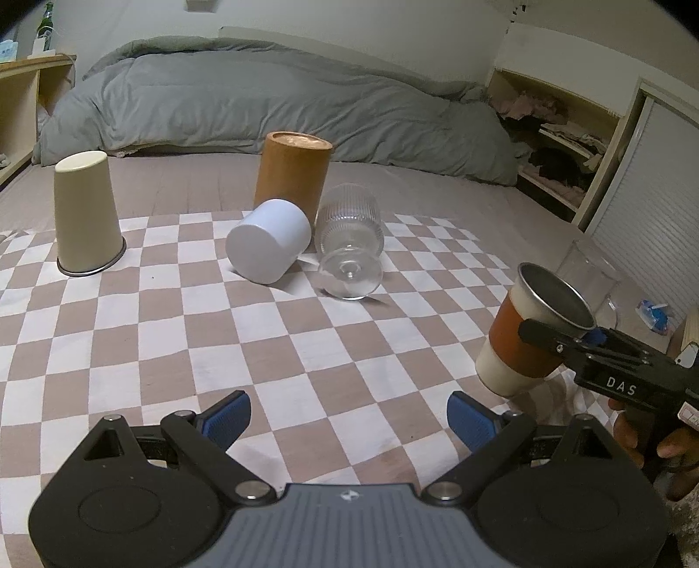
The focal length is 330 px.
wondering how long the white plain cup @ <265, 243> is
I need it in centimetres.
8.2 cm.
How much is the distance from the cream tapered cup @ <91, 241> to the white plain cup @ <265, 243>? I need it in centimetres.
Around 17.4 cm, point to point.
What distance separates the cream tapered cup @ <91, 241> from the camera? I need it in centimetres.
Around 22.7 cm.
